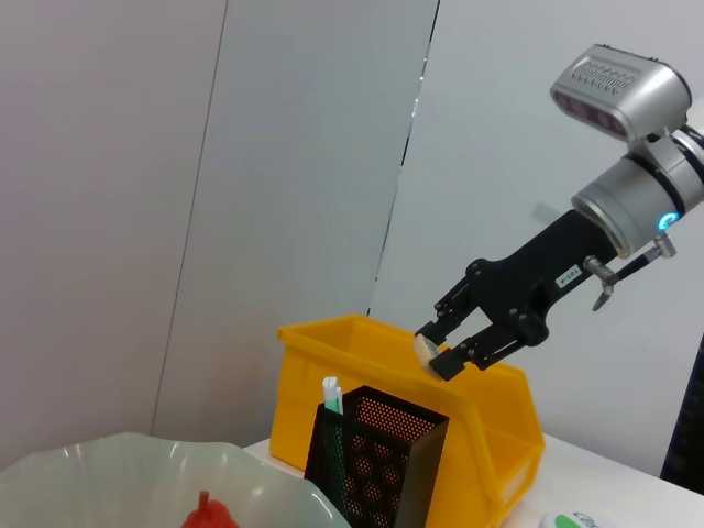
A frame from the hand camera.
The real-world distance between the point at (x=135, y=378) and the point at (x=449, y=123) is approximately 524 millimeters.
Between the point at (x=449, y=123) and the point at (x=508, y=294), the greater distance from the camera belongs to the point at (x=449, y=123).
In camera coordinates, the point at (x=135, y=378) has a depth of 548 millimeters.
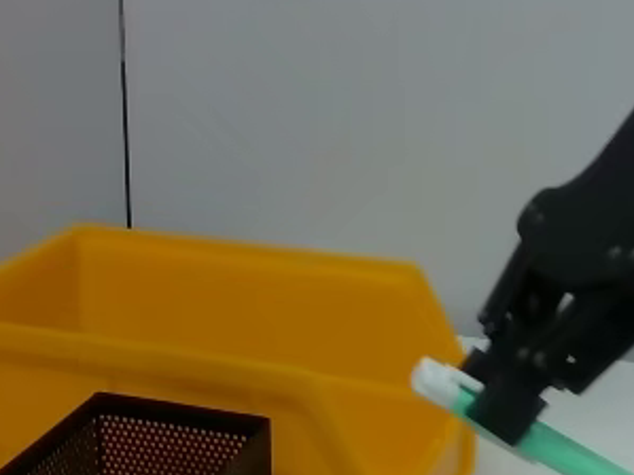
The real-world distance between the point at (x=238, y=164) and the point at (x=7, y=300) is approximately 309 millimeters.
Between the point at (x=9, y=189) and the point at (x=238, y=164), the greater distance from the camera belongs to the point at (x=238, y=164).
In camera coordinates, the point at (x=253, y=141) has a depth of 861 millimeters.
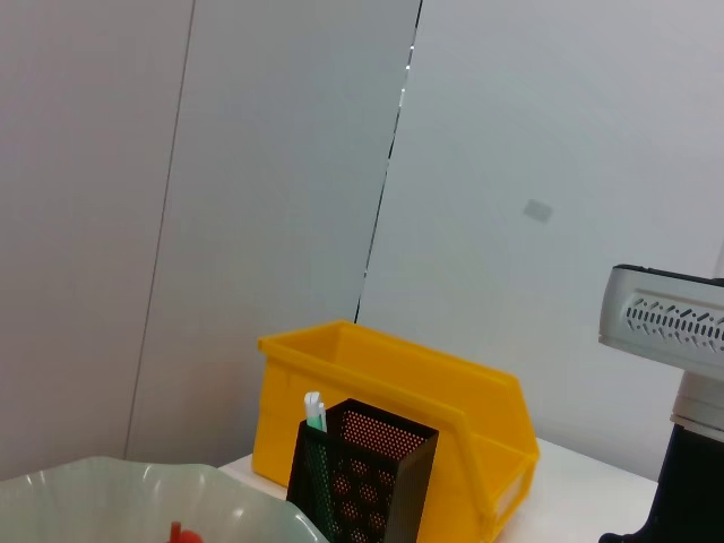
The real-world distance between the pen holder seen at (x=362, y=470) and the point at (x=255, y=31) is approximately 371 millimeters.
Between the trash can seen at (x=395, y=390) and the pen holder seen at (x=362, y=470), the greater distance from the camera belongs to the trash can.
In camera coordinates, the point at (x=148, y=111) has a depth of 495 millimeters.
